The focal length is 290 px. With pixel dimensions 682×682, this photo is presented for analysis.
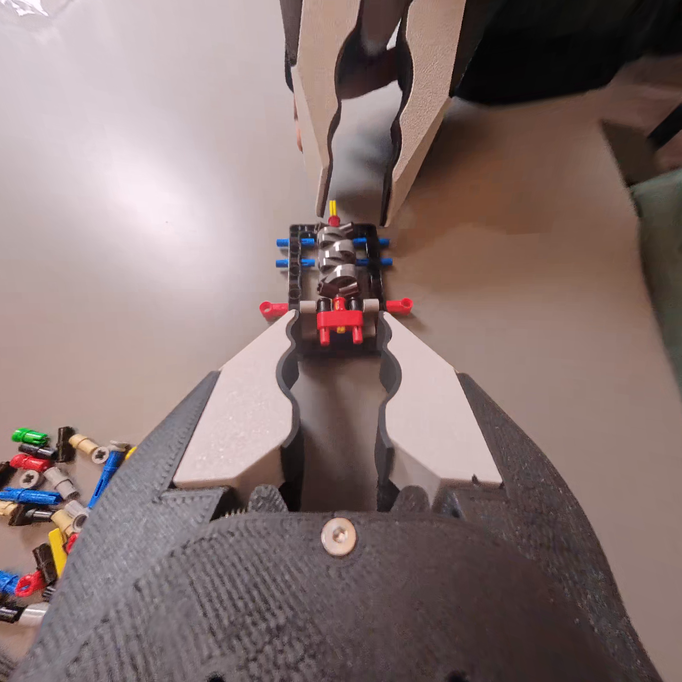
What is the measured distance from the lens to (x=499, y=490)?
62mm

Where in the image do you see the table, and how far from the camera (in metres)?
(122,206), 0.191 metres

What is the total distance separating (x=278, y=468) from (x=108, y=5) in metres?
0.450

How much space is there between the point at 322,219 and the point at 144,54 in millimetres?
234

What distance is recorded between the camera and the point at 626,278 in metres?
0.193

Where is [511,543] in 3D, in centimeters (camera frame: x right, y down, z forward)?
(3.1, 3.7, 5.3)

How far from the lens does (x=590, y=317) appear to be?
0.181m

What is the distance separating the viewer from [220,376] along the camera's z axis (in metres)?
0.091

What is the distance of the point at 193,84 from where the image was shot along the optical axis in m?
0.238

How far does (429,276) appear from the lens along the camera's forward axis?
0.186 meters

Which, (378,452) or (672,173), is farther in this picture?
(672,173)

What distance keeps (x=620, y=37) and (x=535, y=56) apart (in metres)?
0.066

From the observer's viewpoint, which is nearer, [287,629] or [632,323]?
[287,629]

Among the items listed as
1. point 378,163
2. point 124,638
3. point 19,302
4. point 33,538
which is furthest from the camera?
point 378,163

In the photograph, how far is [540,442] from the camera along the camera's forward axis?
0.499 ft

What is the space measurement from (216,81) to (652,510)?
413 mm

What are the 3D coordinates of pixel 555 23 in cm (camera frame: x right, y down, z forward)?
(17.9, -26.4, 23.8)

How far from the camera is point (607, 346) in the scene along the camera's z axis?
17.5 cm
